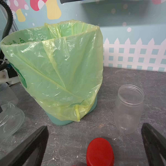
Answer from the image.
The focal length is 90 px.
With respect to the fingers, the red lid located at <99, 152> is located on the right.
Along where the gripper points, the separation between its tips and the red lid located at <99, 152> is 69 mm.
